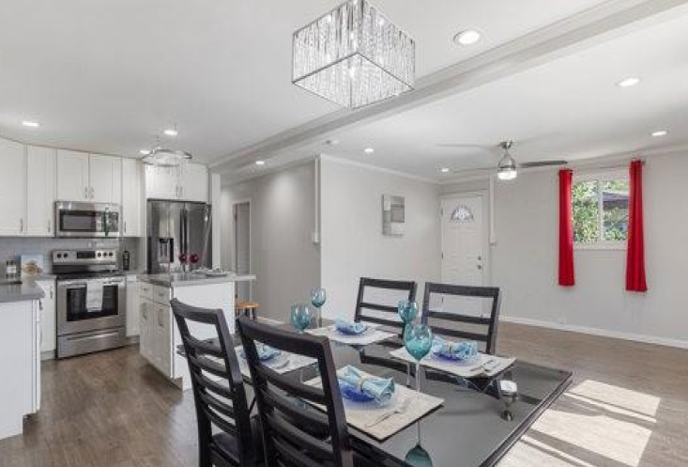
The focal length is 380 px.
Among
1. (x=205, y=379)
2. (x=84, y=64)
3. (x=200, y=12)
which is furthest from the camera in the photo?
(x=84, y=64)

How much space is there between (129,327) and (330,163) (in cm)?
335

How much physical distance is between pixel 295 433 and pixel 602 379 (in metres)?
3.64

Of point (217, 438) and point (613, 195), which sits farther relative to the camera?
point (613, 195)

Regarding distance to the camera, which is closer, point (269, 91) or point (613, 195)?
point (269, 91)

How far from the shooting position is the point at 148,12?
212cm

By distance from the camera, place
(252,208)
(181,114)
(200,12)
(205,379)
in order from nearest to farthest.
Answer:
(205,379)
(200,12)
(181,114)
(252,208)

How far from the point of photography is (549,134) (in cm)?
416

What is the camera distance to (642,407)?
291cm

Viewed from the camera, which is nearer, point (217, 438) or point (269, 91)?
point (217, 438)

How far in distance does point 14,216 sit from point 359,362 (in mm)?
4754

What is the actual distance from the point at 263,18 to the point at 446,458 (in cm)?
226

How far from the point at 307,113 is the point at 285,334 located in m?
2.96

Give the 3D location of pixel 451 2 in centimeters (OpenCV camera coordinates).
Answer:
(56, -121, 198)

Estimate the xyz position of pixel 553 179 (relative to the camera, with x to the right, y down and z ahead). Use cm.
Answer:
(323, -82, 573)

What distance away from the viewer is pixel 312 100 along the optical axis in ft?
10.9

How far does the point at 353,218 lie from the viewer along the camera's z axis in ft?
18.4

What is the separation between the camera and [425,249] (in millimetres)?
6867

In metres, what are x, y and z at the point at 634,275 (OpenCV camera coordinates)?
(3.86, 0.56, 4.89)

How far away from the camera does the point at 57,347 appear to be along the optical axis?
14.4 feet

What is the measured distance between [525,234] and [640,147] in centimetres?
192

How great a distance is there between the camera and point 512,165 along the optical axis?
416 centimetres

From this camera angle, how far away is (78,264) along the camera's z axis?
4.99m
